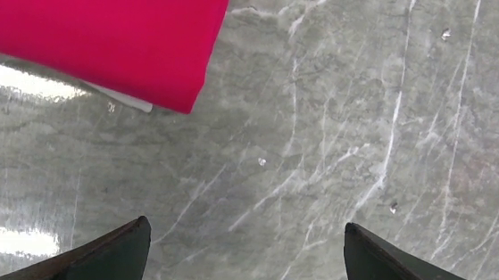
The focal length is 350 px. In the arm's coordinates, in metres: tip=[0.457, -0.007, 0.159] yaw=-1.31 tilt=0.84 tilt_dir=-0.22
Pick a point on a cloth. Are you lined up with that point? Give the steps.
Cloth: pixel (130, 33)
Where the gripper would land if it went straight down: (170, 184)
Gap right in the image ≈ -0.035 m
Gap up in the image ≈ 0.091 m
Image right, in the arm's axes = (cos(yaw), sin(yaw)) = (cos(-1.31), sin(-1.31)) = (0.258, -0.966)
Image up, in the arm's axes = (-sin(yaw), cos(yaw)) = (0.966, 0.258)
Move = gap right × image right + gap up × image up = -0.035 × (0.258, -0.966) + 0.091 × (0.966, 0.258) = (0.079, 0.057) m
Goal = tip + move = (0.457, -0.007) + (0.079, 0.057) = (0.536, 0.050) m
Distance to move = √(0.079² + 0.057²) = 0.097 m
Lined up (within 0.02 m)? 0.097 ≥ 0.02, so no
